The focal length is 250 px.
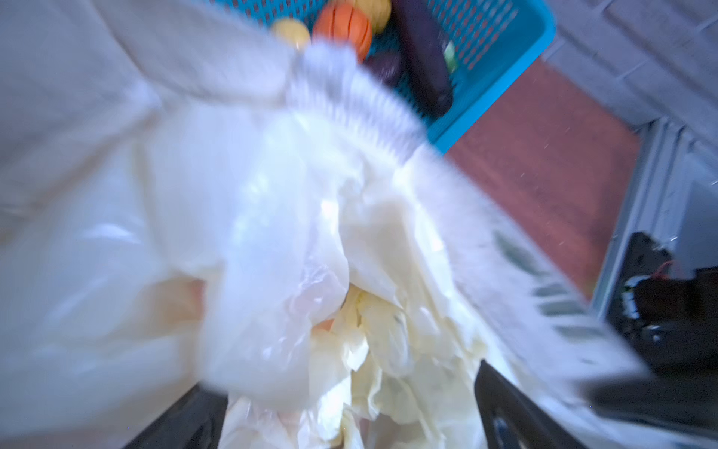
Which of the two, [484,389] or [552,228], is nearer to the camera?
[484,389]

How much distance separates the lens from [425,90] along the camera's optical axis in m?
0.33

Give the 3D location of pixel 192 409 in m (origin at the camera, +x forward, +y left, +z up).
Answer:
(0.074, 0.047, -0.048)

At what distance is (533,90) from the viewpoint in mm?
423

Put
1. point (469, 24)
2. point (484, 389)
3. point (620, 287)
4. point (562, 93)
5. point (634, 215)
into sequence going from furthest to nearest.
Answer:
point (562, 93) → point (634, 215) → point (620, 287) → point (469, 24) → point (484, 389)

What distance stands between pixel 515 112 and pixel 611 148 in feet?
0.62

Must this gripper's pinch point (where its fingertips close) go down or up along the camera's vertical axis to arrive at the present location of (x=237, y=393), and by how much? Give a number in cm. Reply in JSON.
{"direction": "down", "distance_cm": 2.2}

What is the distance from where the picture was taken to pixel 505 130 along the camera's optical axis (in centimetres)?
40.0

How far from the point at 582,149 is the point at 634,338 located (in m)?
0.28

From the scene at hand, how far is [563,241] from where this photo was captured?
0.39 m

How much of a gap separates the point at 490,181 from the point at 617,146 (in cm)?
26.9

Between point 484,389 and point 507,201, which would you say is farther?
point 507,201

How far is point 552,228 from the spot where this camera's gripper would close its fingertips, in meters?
0.43

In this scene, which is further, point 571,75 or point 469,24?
point 571,75

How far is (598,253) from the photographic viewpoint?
394 millimetres

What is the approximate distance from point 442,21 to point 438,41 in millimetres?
50

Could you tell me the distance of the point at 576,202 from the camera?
0.40 meters

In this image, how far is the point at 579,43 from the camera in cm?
42.9

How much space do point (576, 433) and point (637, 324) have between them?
1.145 feet

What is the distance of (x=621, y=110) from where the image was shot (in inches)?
18.87

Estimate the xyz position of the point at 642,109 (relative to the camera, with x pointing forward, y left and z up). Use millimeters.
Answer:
(462, -530, 214)

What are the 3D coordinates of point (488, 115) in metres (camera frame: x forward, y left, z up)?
(0.400, -0.216, 0.176)

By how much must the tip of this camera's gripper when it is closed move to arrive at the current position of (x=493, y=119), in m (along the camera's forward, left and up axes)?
(0.305, -0.223, 0.220)

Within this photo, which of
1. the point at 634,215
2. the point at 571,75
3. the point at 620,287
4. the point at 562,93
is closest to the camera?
the point at 620,287

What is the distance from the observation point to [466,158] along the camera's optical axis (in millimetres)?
379

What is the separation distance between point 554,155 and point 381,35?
0.32m
